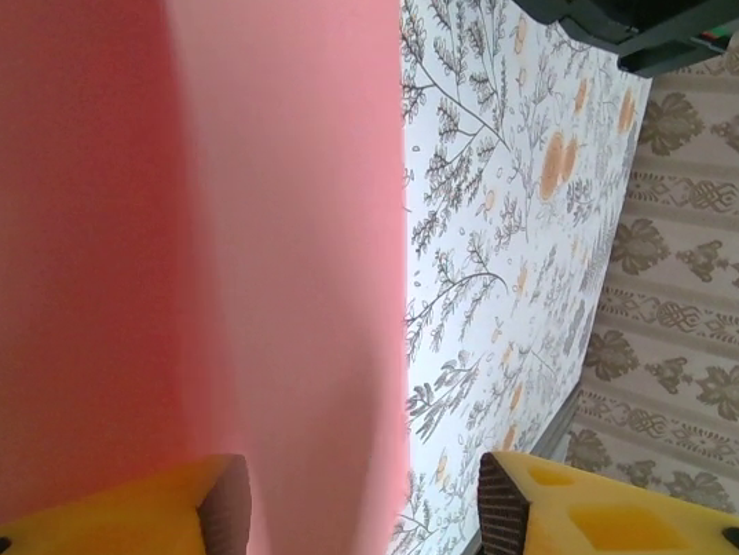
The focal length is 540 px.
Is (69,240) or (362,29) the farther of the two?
(362,29)

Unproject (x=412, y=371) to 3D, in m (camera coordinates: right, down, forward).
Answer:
(0.016, 0.036, 0.207)

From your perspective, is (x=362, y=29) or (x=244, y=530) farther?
(x=362, y=29)

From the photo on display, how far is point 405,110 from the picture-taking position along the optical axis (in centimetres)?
15.6

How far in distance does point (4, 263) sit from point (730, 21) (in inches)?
5.48

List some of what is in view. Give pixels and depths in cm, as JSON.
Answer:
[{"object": "paper", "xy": [157, 223], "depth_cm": 9.3}]

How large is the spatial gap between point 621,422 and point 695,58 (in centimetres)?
63.9

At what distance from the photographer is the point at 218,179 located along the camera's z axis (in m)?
0.103

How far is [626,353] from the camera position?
2.178ft

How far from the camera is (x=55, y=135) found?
75mm

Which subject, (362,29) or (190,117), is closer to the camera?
(190,117)

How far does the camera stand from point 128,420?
0.320 feet

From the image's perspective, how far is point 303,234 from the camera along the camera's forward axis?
129 millimetres

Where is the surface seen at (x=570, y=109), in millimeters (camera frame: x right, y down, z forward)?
(117, -98, 314)

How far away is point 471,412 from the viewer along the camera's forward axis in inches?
11.47

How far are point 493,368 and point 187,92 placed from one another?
0.253 meters

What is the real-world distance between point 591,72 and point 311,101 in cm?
27.7

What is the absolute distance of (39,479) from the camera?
0.085m
